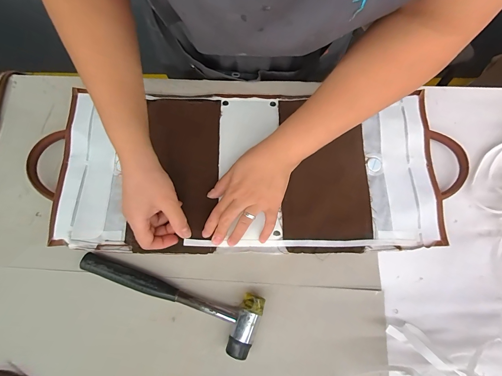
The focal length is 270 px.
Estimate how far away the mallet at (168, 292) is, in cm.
33.4
